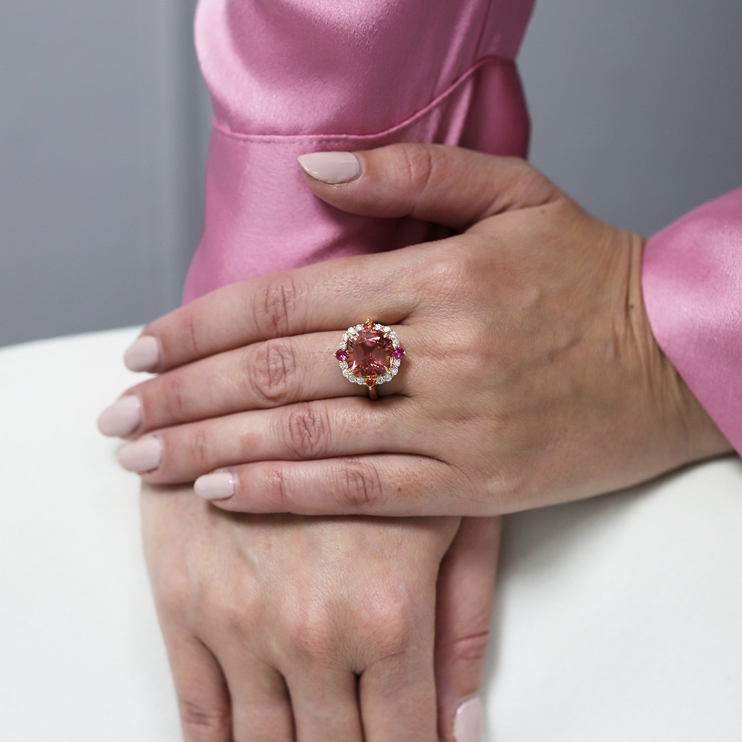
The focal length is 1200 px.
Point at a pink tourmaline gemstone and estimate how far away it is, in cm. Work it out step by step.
Position in the image: (369, 353)
Edge pixels: (366, 328), (372, 375)
Size in pixels = sqrt((372 - 366)^2 + (375 - 328)^2) = 47 px
Actual size ≈ 1.3 cm
Depth = focal length * actual size / size in pixels = 1200 * 1.3 / 47 = 33.2 cm
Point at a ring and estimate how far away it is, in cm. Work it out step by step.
Position in the image: (369, 354)
Edge pixels: (368, 320), (372, 398)
Size in pixels = sqrt((372 - 368)^2 + (398 - 320)^2) = 78 px
Actual size ≈ 2.1 cm
Depth = focal length * actual size / size in pixels = 1200 * 2.1 / 78 = 32.3 cm
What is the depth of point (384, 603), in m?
0.322
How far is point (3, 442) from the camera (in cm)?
37.5
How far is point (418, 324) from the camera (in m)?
0.334
